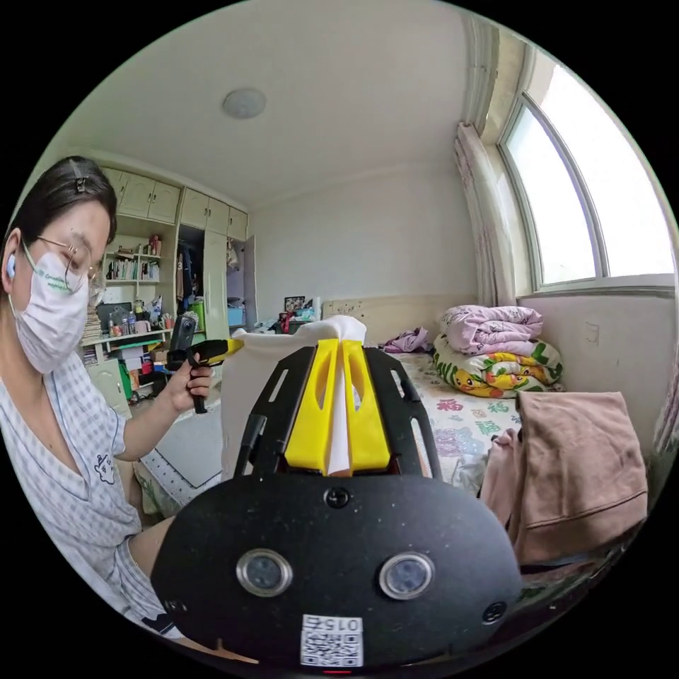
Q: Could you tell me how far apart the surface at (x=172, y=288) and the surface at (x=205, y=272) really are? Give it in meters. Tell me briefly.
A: Best guess: 0.56 m.
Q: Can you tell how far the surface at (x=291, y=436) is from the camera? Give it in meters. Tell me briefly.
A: Looks like 0.07 m.
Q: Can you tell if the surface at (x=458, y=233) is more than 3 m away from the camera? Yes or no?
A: No.
